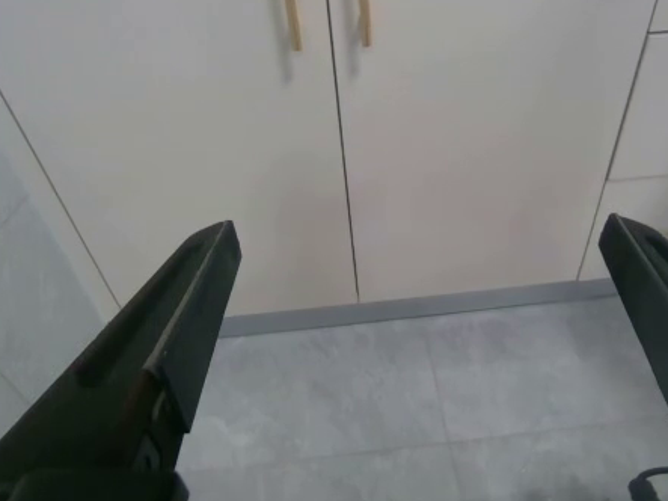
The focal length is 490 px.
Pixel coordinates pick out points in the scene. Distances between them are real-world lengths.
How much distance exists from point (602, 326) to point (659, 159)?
1.194 feet

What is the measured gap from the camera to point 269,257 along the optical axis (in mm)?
788

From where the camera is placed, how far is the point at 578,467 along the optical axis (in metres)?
0.732

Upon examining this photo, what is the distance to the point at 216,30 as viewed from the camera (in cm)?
55.7

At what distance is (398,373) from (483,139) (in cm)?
45.9

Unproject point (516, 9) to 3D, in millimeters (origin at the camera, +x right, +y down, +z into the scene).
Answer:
(211, -278, 548)

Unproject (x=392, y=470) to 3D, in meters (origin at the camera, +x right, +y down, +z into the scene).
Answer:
(0.095, 0.350, 0.772)

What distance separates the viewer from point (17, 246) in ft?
2.230

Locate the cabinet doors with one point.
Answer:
[207, 129]

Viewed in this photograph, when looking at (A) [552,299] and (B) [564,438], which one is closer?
(B) [564,438]

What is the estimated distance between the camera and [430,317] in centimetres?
98.2

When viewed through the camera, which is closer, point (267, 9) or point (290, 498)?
point (267, 9)

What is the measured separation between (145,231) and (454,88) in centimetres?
47.7

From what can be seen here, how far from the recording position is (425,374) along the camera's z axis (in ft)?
2.926

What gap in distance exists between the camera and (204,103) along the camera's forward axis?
2.010 feet

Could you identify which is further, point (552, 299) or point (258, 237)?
point (552, 299)

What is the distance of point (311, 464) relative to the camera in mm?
797

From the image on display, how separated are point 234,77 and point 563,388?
0.729m
